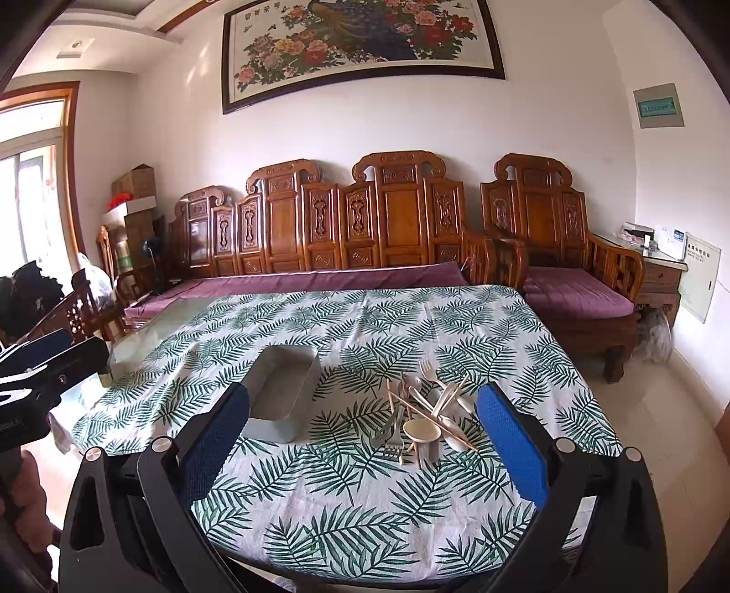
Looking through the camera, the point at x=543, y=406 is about 398 millimetres away.
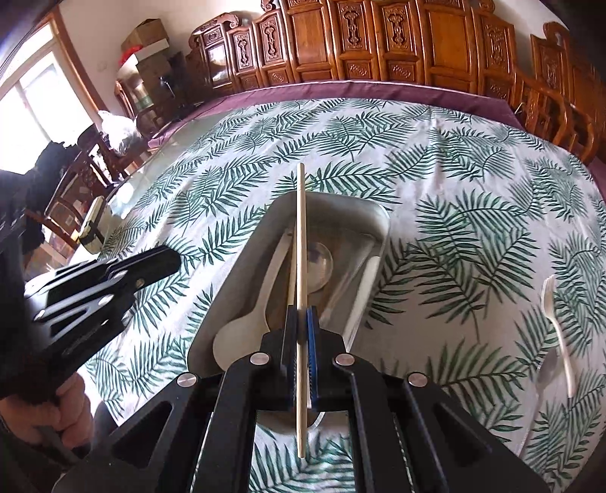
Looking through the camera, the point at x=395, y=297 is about 210 millimetres away.
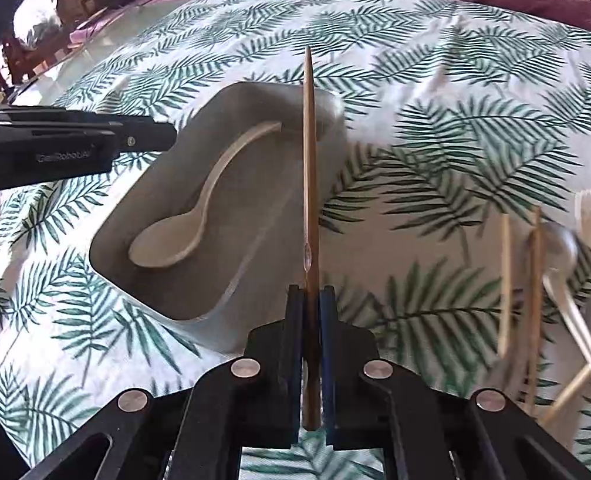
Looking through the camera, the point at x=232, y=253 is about 267 millimetres away.
